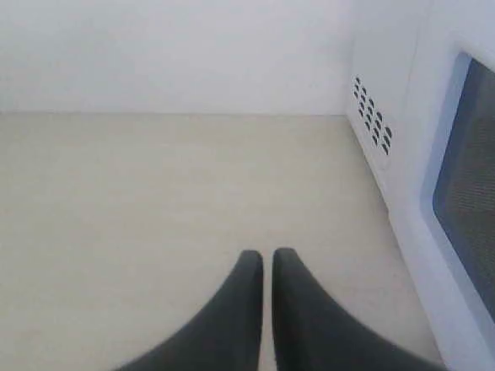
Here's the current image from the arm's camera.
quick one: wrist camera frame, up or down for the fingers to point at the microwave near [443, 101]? up
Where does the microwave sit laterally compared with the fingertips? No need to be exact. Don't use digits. right: twelve centimetres
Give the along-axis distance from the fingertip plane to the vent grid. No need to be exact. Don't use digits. thirty-six centimetres
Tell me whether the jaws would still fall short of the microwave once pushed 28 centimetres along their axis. no
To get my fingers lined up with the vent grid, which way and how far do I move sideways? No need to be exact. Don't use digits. right: twelve centimetres
